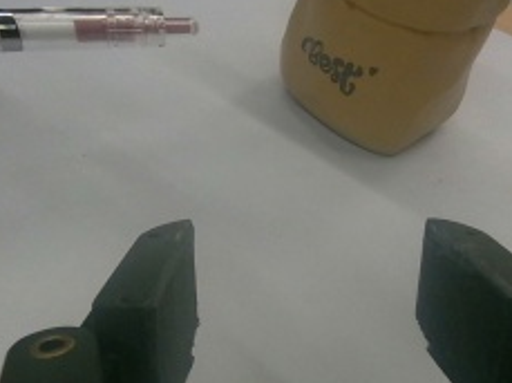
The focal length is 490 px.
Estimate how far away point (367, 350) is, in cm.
15.7
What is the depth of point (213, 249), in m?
0.175
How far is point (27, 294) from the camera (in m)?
0.155
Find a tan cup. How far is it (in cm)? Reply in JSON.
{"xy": [378, 48], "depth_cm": 18.0}
